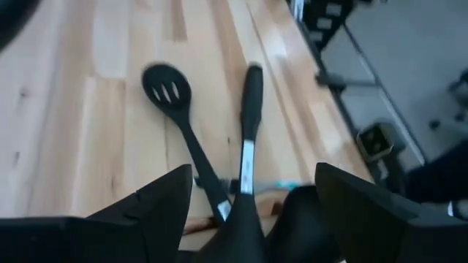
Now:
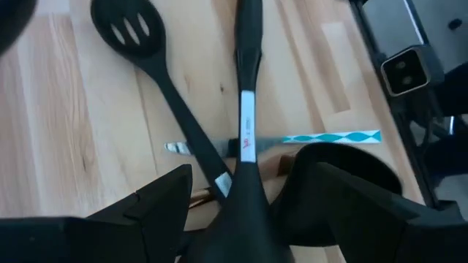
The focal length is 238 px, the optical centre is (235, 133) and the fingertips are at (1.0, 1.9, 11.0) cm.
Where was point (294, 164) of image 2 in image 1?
[284, 204]
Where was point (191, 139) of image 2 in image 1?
[202, 175]
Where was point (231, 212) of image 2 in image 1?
[228, 233]
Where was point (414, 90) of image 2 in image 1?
[384, 155]
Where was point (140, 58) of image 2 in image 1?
[170, 111]
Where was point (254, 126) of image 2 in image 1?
[252, 169]
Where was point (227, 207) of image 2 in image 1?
[224, 228]
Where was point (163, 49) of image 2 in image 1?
[187, 107]
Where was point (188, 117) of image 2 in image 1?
[201, 156]
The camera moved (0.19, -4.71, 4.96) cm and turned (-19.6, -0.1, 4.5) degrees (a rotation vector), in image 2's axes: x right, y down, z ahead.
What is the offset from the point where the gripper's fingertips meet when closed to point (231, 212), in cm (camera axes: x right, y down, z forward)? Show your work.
In image 1: (228, 233)
Lens distortion: small
Corrected for the turn = (228, 233) rotated by (19.6, 0.1, -4.5) degrees = (233, 147)
Parallax in y = 147 - 212 = -65 px
Pixels from centre = 147 - 133 = 14 px
Depth = (focal length * move down - pixels from centre * move ahead) / parallax = (238 * (-4.71) - 14 * 4.96) / (-65) = (-1120.98 - 69.44) / (-65) = -1190.42 / (-65) = 18.3 cm
Right of the camera = (x - centre x) * depth / focal length = (231 - 235) * 18.3 / 238 = -0.3 cm
Down from the camera = (y - centre y) * depth / focal length = (212 - 133) * 18.3 / 238 = 6.1 cm
Offset = (right, down, depth) - fingertips = (-0.3, 6.1, 18.3) - (1.0, 1.9, 11.0) = (-1.3, 4.2, 7.3) cm
Is that point where the fingertips would close? no
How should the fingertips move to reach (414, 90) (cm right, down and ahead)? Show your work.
In image 1: (384, 155)
Lens distortion: small
Corrected for the turn = (384, 155) rotated by (19.6, 0.1, -4.5) degrees = (388, 60)
Parallax in y = 60 - 90 = -30 px
Pixels from centre = 60 - 133 = -73 px
Depth = (focal length * move down - pixels from centre * move ahead) / parallax = (238 * (-4.71) - (-73) * 4.96) / (-30) = (-1120.98 - (-362.08)) / (-30) = -758.9 / (-30) = 25.3 cm
Right of the camera: about 19.4 cm
Down from the camera: about -4.6 cm
Offset = (right, down, depth) - fingertips = (19.4, -4.6, 25.3) - (1.0, 1.9, 11.0) = (18.4, -6.5, 14.3) cm
Is that point where the fingertips would close? no
